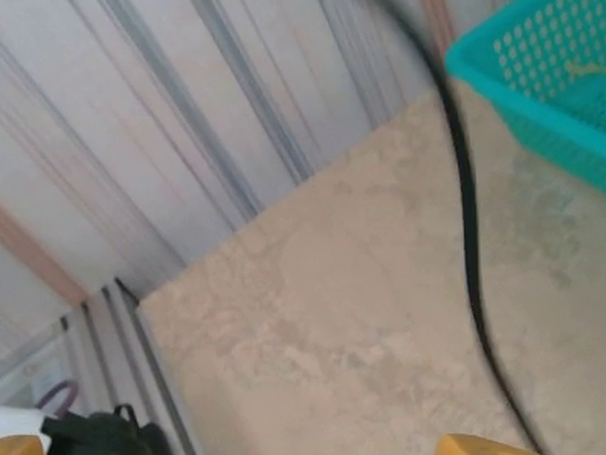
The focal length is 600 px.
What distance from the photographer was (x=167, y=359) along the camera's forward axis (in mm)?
563

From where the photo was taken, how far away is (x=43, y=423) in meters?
0.339

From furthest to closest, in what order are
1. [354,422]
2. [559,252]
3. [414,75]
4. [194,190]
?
1. [414,75]
2. [194,190]
3. [559,252]
4. [354,422]

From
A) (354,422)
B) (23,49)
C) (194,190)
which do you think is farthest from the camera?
(194,190)

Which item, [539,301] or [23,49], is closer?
[539,301]

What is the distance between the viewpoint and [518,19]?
0.527 meters

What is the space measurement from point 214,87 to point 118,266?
9.03 inches

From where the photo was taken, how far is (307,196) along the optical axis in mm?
638

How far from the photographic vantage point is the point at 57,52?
0.535m

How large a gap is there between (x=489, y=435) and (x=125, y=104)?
1.430ft

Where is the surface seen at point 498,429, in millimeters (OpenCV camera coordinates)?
(127, 133, 404)

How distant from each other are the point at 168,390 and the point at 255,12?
37.8 centimetres

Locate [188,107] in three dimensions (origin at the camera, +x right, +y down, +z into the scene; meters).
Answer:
(-0.120, -0.125, 0.622)

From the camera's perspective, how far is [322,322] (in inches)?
20.46

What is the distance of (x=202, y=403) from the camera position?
0.512m

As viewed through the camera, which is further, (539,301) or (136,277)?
(136,277)

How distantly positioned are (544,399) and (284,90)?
409 millimetres

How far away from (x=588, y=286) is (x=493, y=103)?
149 mm

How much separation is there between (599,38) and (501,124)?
105 millimetres

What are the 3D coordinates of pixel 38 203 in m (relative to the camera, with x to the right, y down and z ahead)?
(-0.272, -0.025, 0.593)

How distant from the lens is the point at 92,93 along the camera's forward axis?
0.567 m

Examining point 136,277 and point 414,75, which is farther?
point 414,75

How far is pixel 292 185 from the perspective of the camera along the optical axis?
731mm
